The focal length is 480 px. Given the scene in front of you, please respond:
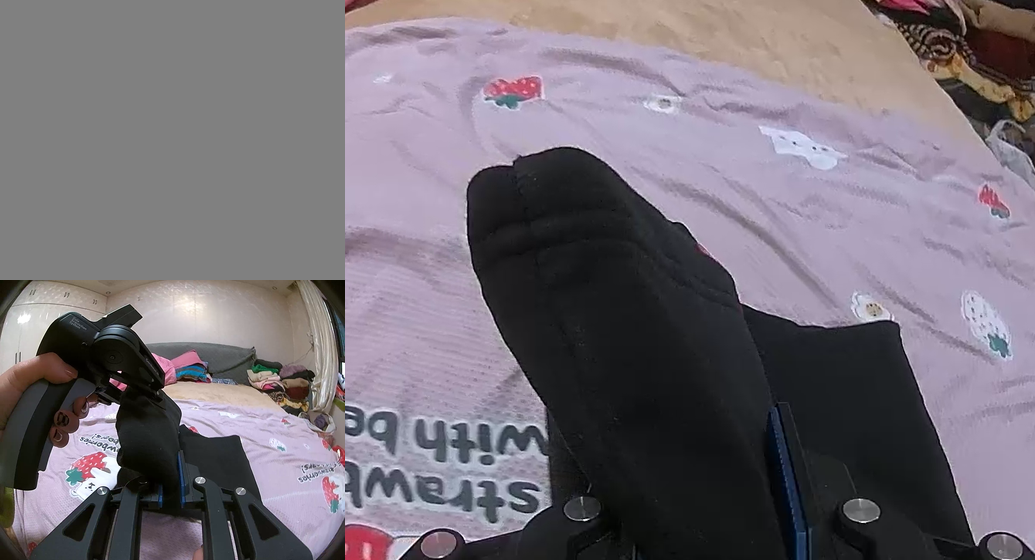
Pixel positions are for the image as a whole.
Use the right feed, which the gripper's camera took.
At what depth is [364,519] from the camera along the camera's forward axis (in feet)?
0.555

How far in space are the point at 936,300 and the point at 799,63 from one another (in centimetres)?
48.5

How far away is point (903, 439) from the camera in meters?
0.257

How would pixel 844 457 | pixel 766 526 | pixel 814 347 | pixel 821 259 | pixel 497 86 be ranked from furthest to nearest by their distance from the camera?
1. pixel 497 86
2. pixel 821 259
3. pixel 814 347
4. pixel 844 457
5. pixel 766 526

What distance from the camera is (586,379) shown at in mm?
88

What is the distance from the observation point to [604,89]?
1.465 feet

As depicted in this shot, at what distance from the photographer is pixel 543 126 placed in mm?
387

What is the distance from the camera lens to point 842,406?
0.885ft

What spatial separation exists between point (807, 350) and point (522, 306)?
9.04 inches

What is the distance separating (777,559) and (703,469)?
0.86 inches

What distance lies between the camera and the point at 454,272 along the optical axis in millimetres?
265

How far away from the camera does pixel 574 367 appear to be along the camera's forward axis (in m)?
0.089

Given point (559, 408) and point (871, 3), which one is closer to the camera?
point (559, 408)

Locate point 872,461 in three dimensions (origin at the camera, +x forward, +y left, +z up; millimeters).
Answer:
(250, -107, -106)

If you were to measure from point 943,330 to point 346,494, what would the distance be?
0.432m

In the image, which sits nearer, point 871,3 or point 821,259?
point 821,259

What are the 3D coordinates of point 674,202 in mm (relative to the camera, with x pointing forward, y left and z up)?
(359, 12, 59)
